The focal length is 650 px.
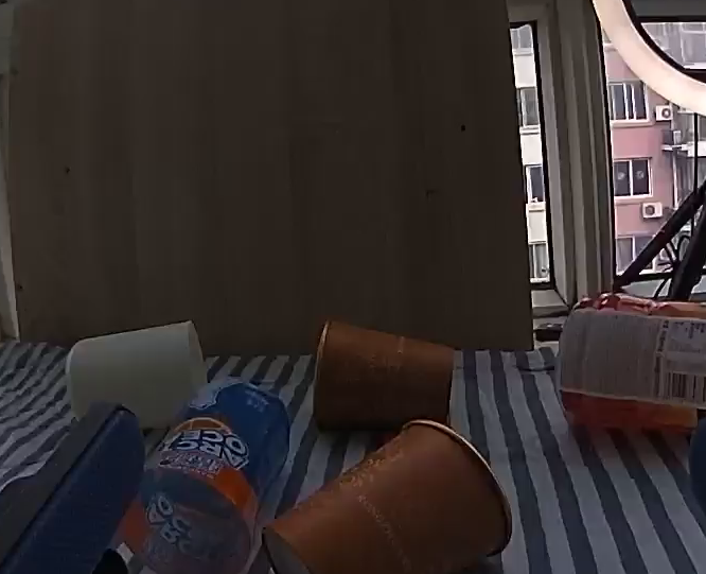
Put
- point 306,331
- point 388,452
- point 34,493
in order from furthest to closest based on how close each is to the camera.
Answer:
point 306,331, point 388,452, point 34,493

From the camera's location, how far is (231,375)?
1.814 feet

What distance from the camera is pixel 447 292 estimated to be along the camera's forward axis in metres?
0.582

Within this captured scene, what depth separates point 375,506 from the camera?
0.802 feet

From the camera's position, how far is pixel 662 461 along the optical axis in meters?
0.333

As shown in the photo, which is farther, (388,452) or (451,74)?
(451,74)

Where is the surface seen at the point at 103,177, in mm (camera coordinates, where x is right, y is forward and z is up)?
(-262, 641, 108)

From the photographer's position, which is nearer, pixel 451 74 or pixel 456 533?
pixel 456 533

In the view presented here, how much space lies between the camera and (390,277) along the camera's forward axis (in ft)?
1.939

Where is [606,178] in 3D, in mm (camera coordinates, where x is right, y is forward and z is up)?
(255, 618, 106)

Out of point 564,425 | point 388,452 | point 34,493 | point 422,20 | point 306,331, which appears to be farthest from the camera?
point 306,331

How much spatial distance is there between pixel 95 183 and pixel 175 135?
4.17 inches

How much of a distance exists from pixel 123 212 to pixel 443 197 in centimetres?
32.4

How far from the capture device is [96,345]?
0.452 meters

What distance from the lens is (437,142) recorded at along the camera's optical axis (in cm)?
57.1

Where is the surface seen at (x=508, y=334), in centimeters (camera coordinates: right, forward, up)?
(13.8, 57.5, -4.4)

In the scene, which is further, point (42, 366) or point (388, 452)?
point (42, 366)

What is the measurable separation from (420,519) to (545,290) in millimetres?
496

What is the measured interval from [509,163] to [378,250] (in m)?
0.141

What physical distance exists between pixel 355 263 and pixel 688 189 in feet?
1.229

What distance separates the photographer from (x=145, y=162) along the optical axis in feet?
2.064

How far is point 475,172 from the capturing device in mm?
567

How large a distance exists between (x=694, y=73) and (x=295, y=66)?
371mm
